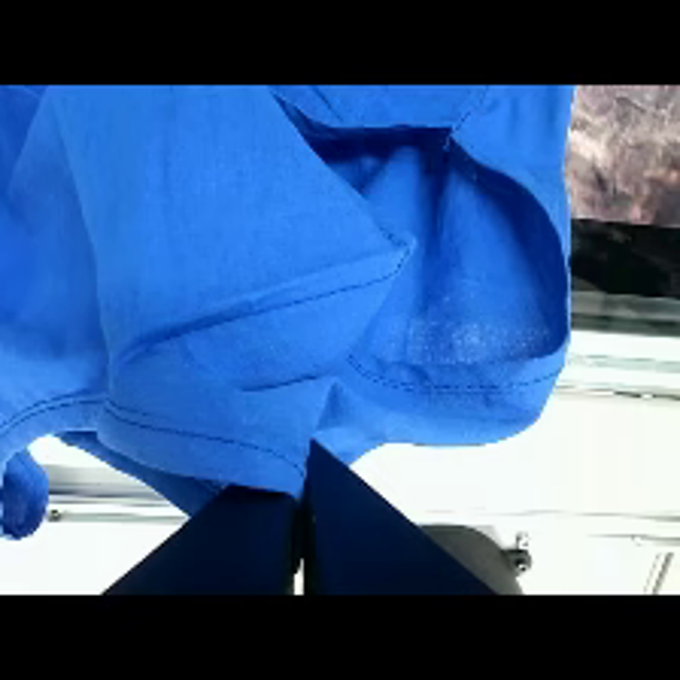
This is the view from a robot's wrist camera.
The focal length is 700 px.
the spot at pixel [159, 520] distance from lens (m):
0.43
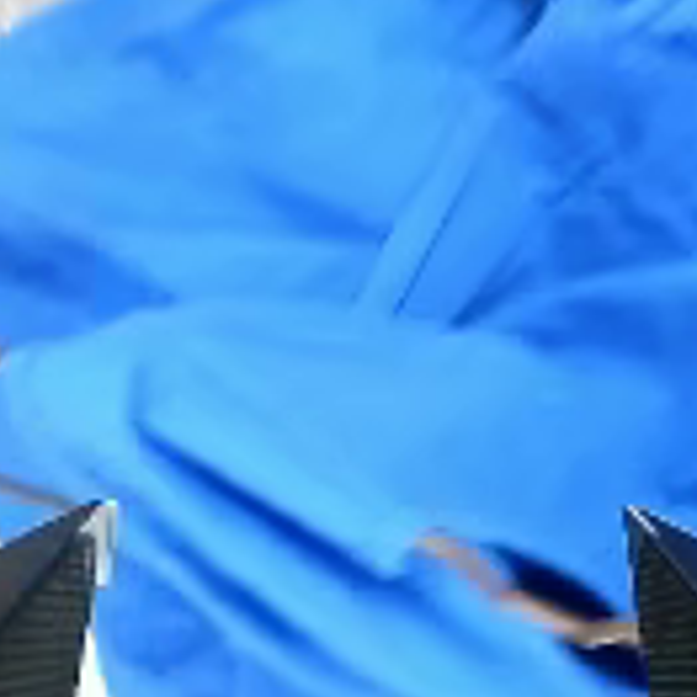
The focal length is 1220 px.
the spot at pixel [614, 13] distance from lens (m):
0.46
